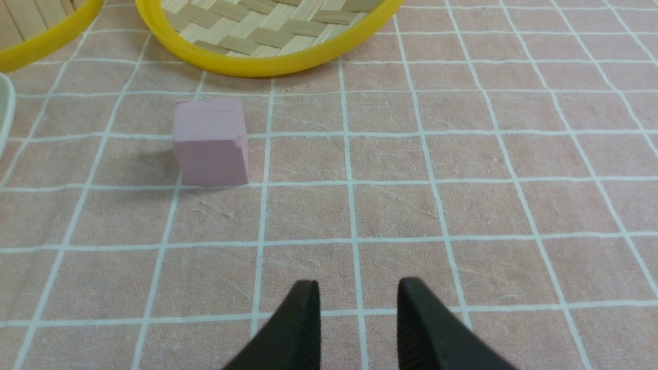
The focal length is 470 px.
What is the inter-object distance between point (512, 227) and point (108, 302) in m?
0.203

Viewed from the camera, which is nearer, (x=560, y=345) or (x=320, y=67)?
(x=560, y=345)

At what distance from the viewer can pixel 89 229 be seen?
0.241m

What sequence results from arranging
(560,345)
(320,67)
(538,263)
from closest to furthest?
(560,345) < (538,263) < (320,67)

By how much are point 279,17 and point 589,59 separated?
0.235 m

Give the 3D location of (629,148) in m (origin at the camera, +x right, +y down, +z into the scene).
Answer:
(0.180, -0.028, 0.290)

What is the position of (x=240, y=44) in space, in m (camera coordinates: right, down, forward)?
(-0.072, -0.108, 0.340)

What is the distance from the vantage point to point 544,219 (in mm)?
253

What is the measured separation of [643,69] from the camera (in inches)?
13.65

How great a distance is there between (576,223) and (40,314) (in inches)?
10.50

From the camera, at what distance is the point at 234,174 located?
0.844ft

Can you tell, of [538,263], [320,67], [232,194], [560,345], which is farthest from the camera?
[320,67]

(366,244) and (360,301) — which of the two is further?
(366,244)

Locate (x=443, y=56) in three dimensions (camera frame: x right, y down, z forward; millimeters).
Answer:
(78, -103, 351)

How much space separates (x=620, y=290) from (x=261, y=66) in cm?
24.7

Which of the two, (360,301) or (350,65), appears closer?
(360,301)

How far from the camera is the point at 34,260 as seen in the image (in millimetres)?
228

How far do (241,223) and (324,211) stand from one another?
4.4 cm

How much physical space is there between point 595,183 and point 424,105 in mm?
113

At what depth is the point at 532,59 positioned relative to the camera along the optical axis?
0.350m

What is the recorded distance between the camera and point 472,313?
0.216 metres

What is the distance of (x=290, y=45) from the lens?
33.1 cm

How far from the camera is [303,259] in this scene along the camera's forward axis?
0.232 meters
